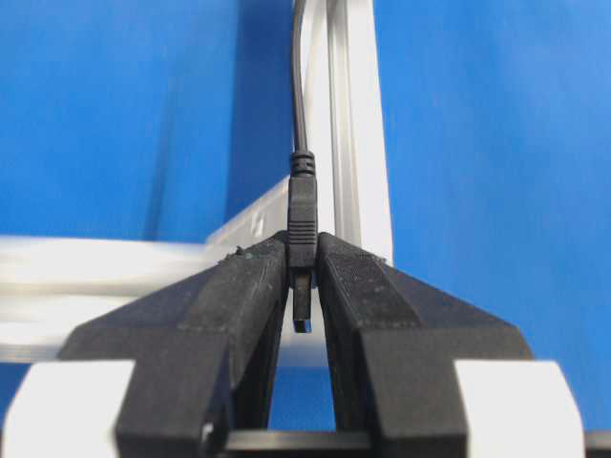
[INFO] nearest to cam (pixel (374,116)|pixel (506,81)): pixel (374,116)
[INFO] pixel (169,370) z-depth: 7cm
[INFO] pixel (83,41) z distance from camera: 24cm
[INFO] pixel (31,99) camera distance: 23cm
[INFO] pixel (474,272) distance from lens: 22cm
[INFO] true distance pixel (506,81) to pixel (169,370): 24cm
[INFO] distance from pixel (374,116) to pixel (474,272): 7cm
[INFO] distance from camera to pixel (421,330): 7cm
